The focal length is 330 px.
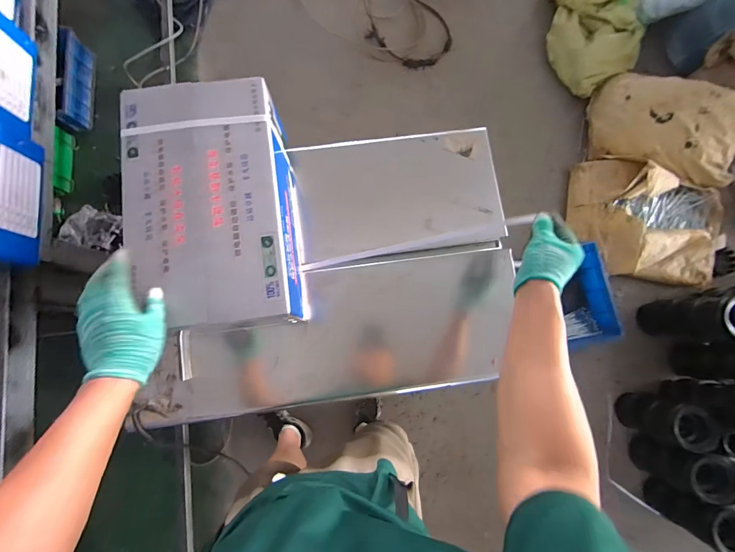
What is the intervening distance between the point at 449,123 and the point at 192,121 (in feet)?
3.906

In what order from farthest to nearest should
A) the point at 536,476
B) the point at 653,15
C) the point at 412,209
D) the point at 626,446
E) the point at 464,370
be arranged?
the point at 653,15, the point at 626,446, the point at 464,370, the point at 412,209, the point at 536,476

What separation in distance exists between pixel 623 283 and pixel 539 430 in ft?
4.323

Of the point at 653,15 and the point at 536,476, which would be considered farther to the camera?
the point at 653,15

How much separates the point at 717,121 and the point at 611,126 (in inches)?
13.57

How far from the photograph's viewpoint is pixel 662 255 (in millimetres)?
1334

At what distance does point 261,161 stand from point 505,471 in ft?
1.751

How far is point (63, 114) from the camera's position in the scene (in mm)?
1294

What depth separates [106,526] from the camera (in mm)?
1128

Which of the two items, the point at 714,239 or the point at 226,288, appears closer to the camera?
the point at 226,288

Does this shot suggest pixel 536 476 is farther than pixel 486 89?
No

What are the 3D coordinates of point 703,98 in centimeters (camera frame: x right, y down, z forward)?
(125.7, -66.1, 124.9)

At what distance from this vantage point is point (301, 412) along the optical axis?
125.5 centimetres

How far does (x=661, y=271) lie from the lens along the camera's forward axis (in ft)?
4.452

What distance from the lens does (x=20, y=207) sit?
575 mm

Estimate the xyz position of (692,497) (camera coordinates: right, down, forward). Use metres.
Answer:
(1.147, 0.784, 1.163)

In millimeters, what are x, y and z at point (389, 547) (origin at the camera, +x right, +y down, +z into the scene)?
(20, 251, 305)

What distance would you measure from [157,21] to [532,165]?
180.6 centimetres

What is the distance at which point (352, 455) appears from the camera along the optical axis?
2.060 feet

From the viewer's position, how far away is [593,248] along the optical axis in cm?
129.1

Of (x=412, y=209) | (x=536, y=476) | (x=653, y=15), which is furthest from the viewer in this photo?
(x=653, y=15)

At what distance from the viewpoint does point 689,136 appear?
1.296 metres

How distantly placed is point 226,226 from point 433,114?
126.4 cm
